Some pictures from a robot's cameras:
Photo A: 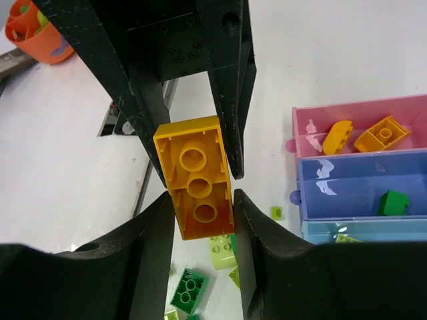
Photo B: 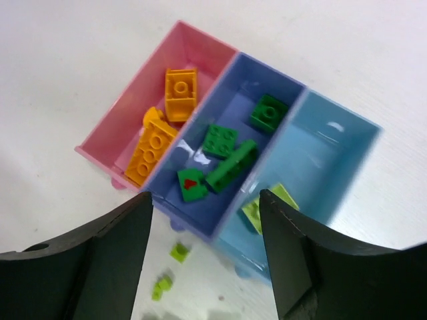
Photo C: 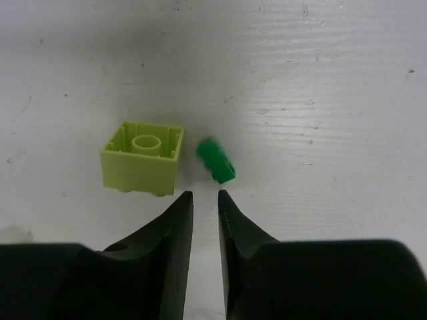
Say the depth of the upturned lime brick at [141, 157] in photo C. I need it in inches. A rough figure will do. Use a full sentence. From the lens, the upturned lime brick at [141, 157] in photo C is about 4 inches away.
